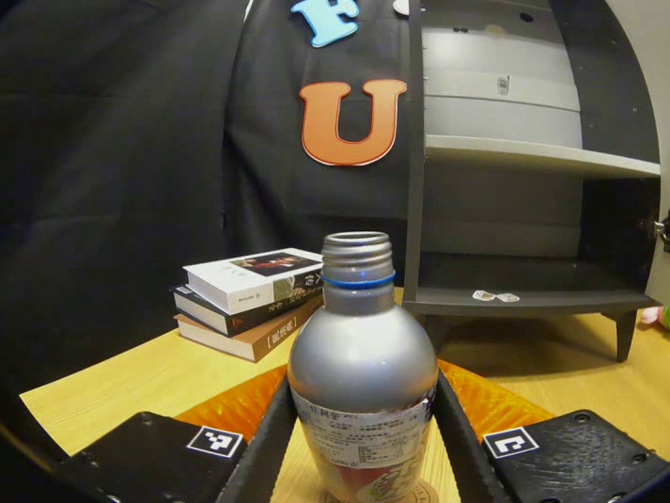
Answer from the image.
What's the camera's distance to the spot at pixel x=509, y=437?
Close to 2.4 inches.
What's the range from the camera to the spot at pixel x=388, y=428?
Approximately 3.3 inches.
Could you check which is nearer to the camera, the spot at pixel x=421, y=127 or the spot at pixel x=241, y=445?
Pretty sure it's the spot at pixel x=241, y=445.
Please report how much more distance separates the camera from the spot at pixel x=584, y=55 than from the spot at pixel x=384, y=378.
Around 8.8 inches deeper.
Depth of the spot at pixel x=484, y=227 from the viewer?
It's roughly 20.4 inches from the lens.
Kindly provide the distance between the spot at pixel x=421, y=127 and the spot at pixel x=388, y=428.
About 11.6 inches apart.
